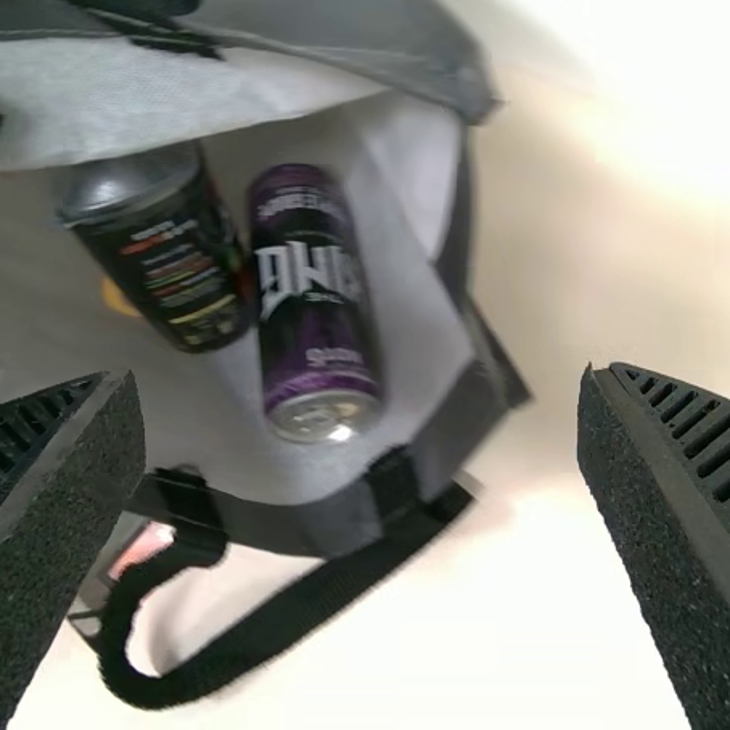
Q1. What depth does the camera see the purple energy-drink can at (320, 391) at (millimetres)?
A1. 281

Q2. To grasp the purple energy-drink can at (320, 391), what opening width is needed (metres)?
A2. 0.054

